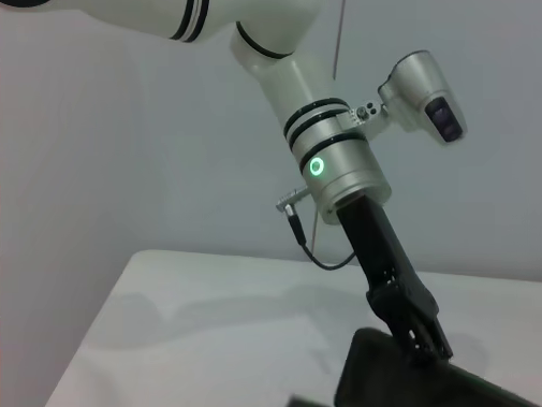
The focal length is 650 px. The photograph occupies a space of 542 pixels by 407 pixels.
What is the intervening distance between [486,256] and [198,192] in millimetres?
393

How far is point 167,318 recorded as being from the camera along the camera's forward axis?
644 millimetres

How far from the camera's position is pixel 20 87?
0.774 meters

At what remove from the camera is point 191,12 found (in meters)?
0.454

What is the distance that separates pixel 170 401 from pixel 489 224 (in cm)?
51.6

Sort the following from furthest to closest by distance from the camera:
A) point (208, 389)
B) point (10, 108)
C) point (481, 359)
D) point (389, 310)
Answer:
point (10, 108)
point (481, 359)
point (208, 389)
point (389, 310)

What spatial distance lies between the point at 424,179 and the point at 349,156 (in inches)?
13.94

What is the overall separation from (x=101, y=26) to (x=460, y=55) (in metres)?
0.425

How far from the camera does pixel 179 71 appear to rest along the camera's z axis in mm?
773

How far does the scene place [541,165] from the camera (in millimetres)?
825

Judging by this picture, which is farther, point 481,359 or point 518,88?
point 518,88

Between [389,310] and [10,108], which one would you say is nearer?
[389,310]

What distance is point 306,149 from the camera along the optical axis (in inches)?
20.31

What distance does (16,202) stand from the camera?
81.7cm

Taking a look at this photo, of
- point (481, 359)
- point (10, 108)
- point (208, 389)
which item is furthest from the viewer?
point (10, 108)

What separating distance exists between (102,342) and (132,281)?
14.0 centimetres

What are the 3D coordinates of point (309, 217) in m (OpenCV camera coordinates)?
(0.050, 0.018, 0.837)

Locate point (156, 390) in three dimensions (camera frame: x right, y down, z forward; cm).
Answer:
(-9.0, 14.6, 52.1)

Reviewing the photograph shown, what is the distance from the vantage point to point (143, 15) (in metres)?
0.440

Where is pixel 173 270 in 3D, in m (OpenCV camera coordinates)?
(-0.114, 0.078, 0.767)

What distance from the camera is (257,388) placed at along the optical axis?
54.0 cm

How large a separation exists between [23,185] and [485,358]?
1.864 feet

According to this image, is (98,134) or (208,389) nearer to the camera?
(208,389)
